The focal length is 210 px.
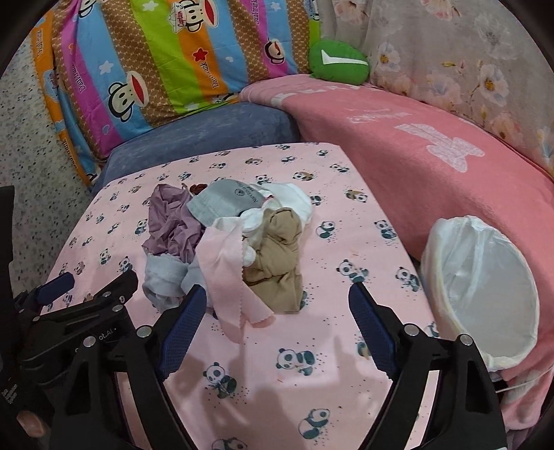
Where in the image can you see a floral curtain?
[467,52]

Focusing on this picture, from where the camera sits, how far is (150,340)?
0.214ft

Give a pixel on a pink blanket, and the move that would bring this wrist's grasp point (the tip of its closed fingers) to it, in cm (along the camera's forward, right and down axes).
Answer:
(416,149), offset (22.2, 28.1, -20.9)

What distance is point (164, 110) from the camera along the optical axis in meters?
0.73

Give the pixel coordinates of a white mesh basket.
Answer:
(485, 284)

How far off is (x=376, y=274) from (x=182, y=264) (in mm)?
209

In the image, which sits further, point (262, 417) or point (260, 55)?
point (260, 55)

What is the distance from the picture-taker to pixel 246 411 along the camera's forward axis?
139 mm

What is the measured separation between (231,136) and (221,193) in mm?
477

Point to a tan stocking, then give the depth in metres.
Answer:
(280, 256), 0.204 metres

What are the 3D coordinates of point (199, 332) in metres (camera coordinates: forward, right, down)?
(0.194, -0.081, 0.102)

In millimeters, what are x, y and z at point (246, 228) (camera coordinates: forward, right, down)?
(192, -28, -4)

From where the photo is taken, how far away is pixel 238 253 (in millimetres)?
186

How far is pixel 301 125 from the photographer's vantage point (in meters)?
0.66

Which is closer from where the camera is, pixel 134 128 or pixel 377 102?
pixel 377 102

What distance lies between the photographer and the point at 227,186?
26.7 cm

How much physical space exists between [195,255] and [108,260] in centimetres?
19.6

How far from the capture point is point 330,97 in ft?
2.06

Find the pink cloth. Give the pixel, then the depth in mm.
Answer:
(225,267), 183 mm

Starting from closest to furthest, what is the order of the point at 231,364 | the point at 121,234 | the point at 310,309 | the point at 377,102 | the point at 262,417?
the point at 262,417 < the point at 231,364 < the point at 310,309 < the point at 121,234 < the point at 377,102

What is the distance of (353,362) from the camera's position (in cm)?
16.1

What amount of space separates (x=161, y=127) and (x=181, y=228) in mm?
807
